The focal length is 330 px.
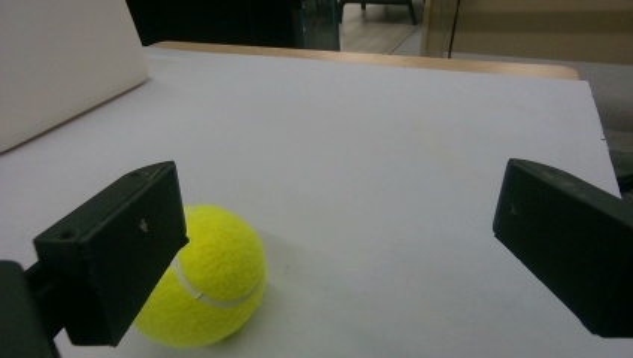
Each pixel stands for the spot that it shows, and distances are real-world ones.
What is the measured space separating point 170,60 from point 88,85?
0.18 m

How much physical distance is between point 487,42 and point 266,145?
1778mm

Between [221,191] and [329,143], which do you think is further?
[329,143]

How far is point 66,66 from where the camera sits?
37.1cm

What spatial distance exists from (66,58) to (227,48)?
323 millimetres

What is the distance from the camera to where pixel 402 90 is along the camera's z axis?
0.38m

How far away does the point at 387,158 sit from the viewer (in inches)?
10.66

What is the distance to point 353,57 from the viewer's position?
537mm

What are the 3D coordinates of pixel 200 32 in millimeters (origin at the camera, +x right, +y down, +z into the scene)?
(-456, -582, 1280)

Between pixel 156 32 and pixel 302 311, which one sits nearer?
pixel 302 311

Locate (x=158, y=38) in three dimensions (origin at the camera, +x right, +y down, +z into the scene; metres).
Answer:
(-0.573, -0.514, 1.177)

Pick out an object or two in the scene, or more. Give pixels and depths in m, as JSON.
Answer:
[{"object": "ball", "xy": [217, 284], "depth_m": 0.131}]

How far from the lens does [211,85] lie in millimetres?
445

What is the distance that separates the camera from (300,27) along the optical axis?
1671 millimetres

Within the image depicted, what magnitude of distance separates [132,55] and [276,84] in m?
0.20

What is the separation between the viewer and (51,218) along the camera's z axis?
0.25 m

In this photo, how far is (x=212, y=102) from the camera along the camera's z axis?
0.40 m

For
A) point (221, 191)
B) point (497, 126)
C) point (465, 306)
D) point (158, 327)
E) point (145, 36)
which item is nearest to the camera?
point (158, 327)
